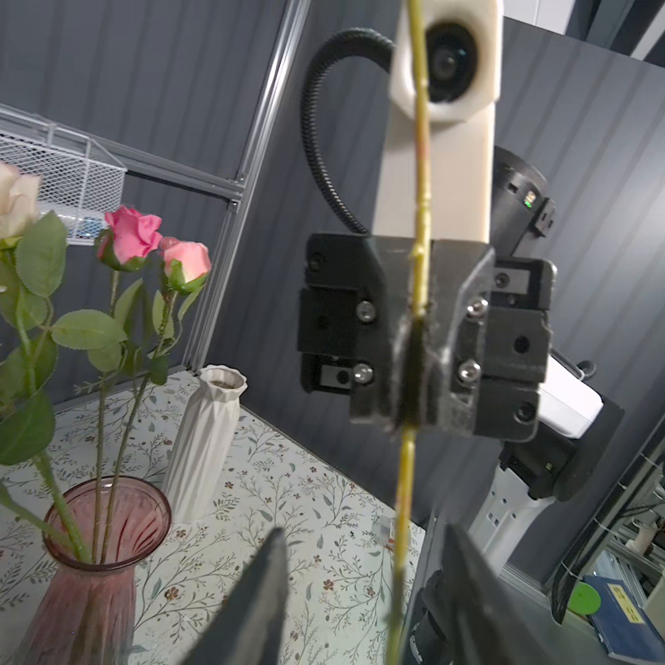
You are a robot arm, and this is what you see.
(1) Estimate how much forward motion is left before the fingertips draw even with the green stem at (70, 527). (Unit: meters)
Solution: Around 0.155m forward.
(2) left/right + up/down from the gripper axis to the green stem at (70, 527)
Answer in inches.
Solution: Shift 9.7in left and 7.6in down.
